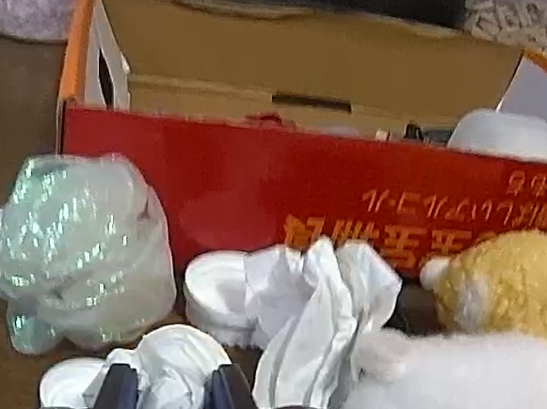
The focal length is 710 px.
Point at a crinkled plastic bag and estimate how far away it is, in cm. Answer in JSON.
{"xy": [79, 230], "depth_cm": 21.8}
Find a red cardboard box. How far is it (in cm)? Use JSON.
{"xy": [226, 99], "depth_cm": 48.2}
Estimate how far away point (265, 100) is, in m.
0.488
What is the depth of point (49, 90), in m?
0.463
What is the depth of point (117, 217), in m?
0.225
